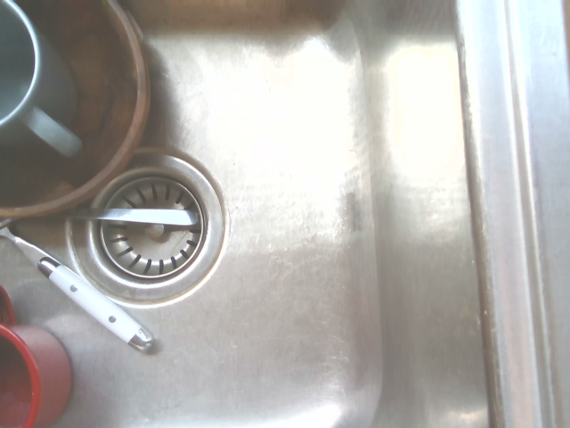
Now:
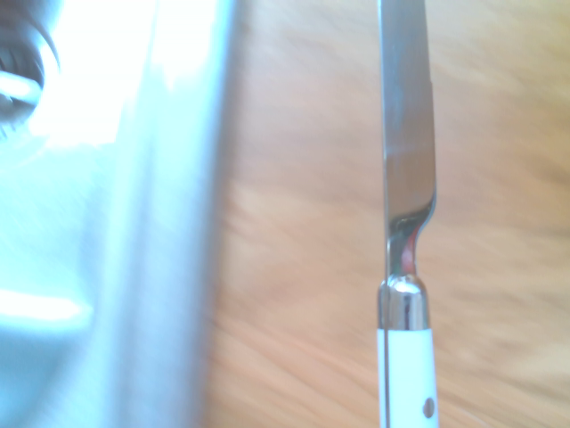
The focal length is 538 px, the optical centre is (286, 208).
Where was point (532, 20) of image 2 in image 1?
out of view
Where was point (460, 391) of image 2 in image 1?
out of view
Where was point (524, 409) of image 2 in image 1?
out of view
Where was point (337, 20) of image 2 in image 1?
out of view
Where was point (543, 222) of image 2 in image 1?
out of view
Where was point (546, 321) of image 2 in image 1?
out of view
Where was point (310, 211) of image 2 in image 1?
out of view
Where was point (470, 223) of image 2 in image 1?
out of view
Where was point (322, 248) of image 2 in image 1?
out of view
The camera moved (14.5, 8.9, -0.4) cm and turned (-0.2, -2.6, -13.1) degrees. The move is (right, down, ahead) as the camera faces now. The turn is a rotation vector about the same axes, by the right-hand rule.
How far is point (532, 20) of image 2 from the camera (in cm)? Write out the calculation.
Same point in image 1: out of view, so can't triangulate
Depth ≈ 20.7 cm
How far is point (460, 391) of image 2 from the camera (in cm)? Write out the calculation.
Same point in image 1: out of view, so can't triangulate
Depth ≈ 20.3 cm
